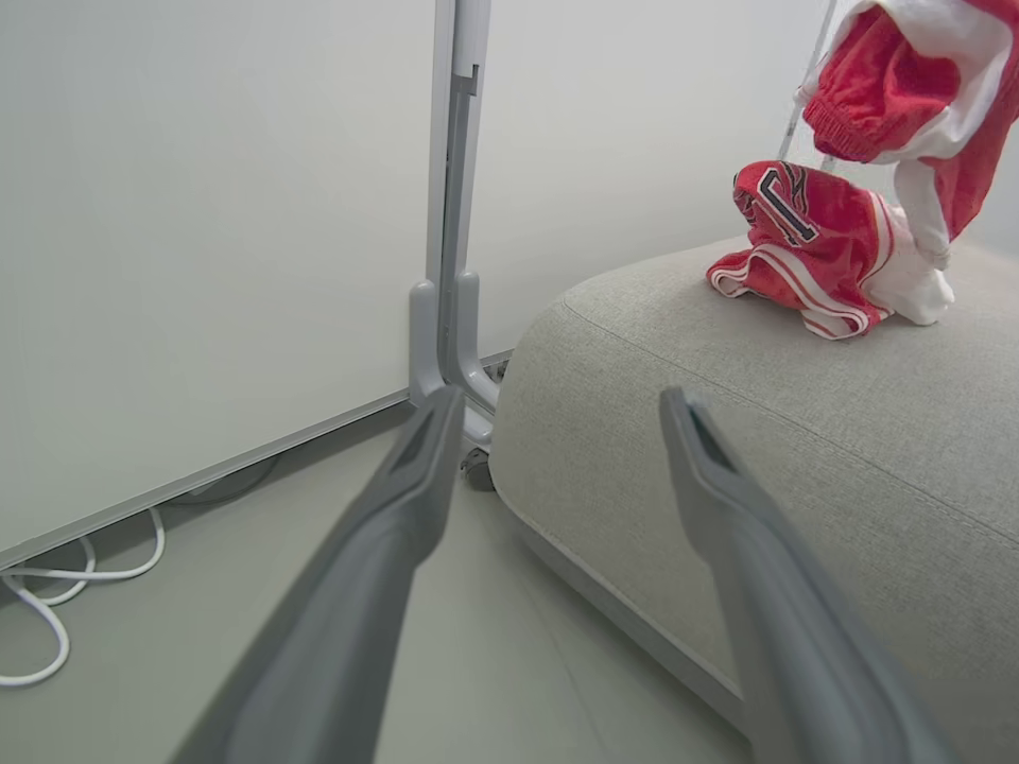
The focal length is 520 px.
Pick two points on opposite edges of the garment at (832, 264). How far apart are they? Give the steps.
True size ≈ 12.1 cm
Edges: (806, 326), (865, 190)
Size in the image = √((865 - 806)² + (326 - 190)²) = 148 px
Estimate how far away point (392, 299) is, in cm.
66.1
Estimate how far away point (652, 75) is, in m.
0.861
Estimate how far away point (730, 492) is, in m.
0.072
